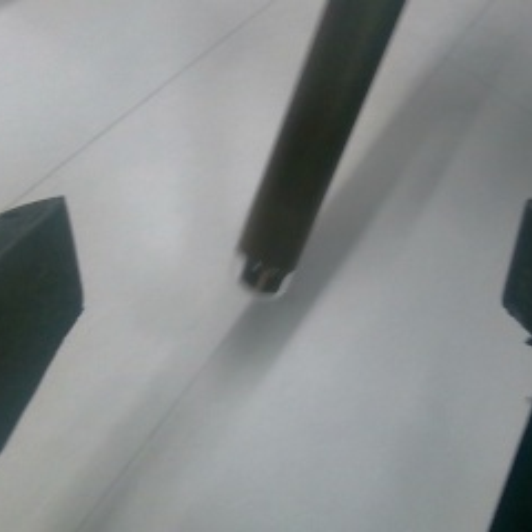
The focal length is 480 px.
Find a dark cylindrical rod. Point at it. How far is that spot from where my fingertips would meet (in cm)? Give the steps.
Where the fingertips would meet: pixel (282, 245), depth: about 10.8 cm
Dark cylindrical rod: pixel (357, 23), depth: about 11.5 cm
Ahead = object depth - fingertip depth = 11.5 - 10.8 = 0.7 cm
Right of the fingertips: about 1.8 cm
Down from the fingertips: about -5.4 cm
Distance = sqrt(ahead^2 + right^2 + down^2) = sqrt(0.7^2 + 1.8^2 + (-5.4)^2) = 5.7 cm
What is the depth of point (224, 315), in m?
0.174
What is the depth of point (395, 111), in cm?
24.0
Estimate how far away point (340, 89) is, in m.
0.121
